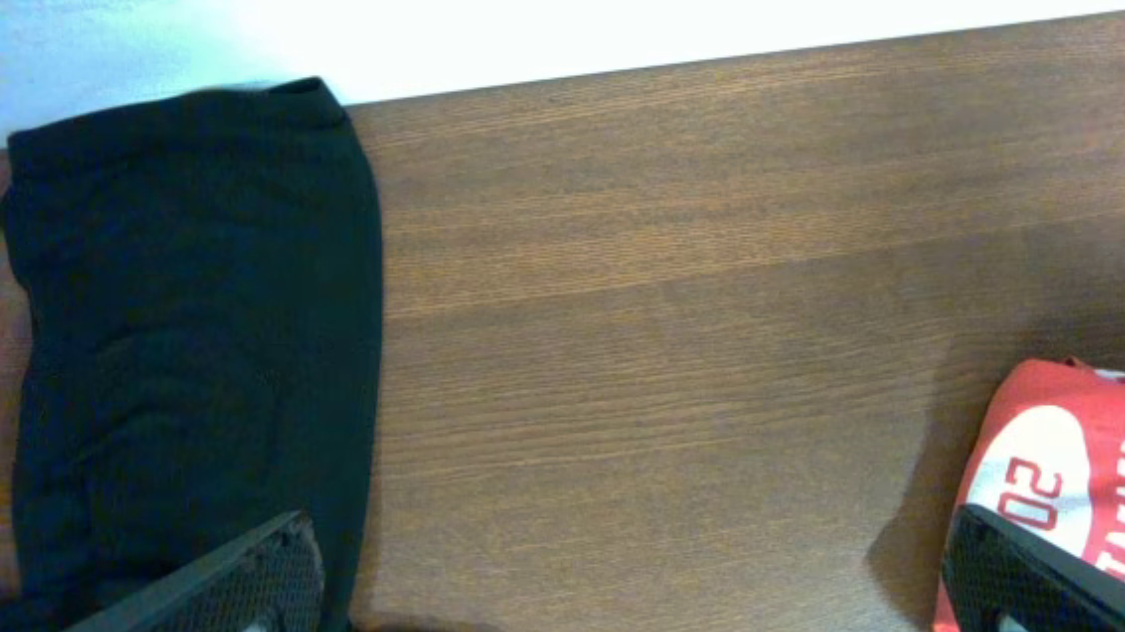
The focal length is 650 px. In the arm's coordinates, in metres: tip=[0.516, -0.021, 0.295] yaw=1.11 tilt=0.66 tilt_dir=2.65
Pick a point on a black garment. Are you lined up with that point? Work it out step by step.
Black garment: pixel (191, 211)
Going straight down, the gripper lands at: (621, 473)
Gap right in the image ~ -0.272 m
Gap up in the image ~ 0.156 m
Image right, in the arm's axes = (cos(yaw), sin(yaw)) = (cos(1.11), sin(1.11)) = (0.445, 0.896)
Image up, in the arm's axes = (-sin(yaw), cos(yaw)) = (-0.896, 0.445)
Move = gap right * image right + gap up * image up = -0.272 * (0.445, 0.896) + 0.156 * (-0.896, 0.445) = (-0.261, -0.174) m
New position = tip + move = (0.516, -0.021) + (-0.261, -0.174) = (0.255, -0.195) m
Distance to move = sqrt((-0.261)**2 + (-0.174)**2) = 0.314 m
Lined up (within 0.02 m)? 0.314 >= 0.02, so no
